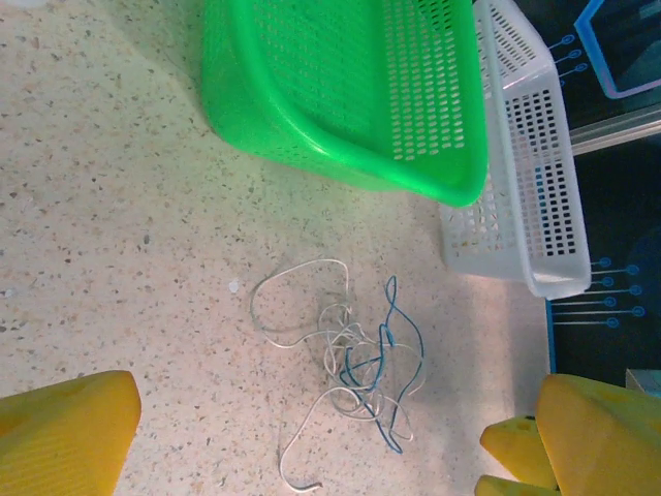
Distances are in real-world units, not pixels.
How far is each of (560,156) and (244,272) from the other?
0.518 m

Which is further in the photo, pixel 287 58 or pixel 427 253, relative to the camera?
pixel 427 253

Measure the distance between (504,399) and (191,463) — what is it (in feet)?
1.482

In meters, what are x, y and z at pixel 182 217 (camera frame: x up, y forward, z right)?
(0.018, 0.247, -0.091)

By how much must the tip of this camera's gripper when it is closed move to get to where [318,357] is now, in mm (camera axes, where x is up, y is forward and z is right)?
(-50, 218, -10)

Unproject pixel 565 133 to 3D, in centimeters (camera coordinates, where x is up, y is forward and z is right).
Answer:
(16.5, 57.7, 34.1)

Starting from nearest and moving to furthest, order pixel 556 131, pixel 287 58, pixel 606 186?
pixel 287 58
pixel 556 131
pixel 606 186

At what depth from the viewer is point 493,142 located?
401 millimetres

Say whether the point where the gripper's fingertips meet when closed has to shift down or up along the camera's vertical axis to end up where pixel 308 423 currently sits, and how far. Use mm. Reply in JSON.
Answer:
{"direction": "down", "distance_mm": 95}

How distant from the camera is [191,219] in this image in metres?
0.252

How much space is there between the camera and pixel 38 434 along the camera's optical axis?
6.5cm

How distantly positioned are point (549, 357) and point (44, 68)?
80.2 centimetres

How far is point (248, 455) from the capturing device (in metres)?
0.255

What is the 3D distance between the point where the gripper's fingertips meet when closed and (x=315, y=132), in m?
0.143

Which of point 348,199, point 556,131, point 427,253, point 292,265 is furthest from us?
point 556,131

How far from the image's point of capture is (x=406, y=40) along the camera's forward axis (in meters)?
0.407

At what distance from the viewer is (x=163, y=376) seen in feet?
0.738

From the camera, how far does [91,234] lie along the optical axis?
0.209m

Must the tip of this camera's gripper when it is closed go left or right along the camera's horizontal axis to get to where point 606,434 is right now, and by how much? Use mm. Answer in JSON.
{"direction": "right", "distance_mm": 48}

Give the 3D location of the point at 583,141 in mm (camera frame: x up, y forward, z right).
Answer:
(211, 790, 501)

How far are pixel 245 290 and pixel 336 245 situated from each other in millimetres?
100

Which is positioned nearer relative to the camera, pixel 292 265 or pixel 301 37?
pixel 292 265

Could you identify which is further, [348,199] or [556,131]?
[556,131]

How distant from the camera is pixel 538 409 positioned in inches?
3.68

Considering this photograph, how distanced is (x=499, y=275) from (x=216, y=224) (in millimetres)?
293

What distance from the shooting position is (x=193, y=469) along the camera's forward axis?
0.750 ft
